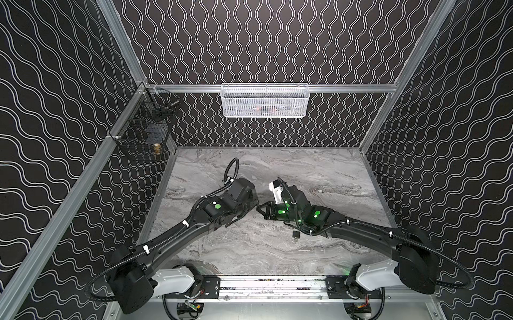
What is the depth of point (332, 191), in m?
1.036
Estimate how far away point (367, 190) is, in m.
1.040
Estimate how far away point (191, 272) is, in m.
0.658
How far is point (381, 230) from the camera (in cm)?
47.2
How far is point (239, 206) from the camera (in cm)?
61.8
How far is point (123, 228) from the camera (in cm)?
81.4
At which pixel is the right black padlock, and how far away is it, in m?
(296, 236), 0.875 m
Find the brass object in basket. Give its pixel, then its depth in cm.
(156, 146), 82.6 cm
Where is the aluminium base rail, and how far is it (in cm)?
(232, 288), 76.9 cm
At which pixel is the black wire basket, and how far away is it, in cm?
(143, 133), 94.8 cm
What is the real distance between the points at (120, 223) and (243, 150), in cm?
70.3
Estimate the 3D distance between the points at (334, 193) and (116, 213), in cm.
97.5
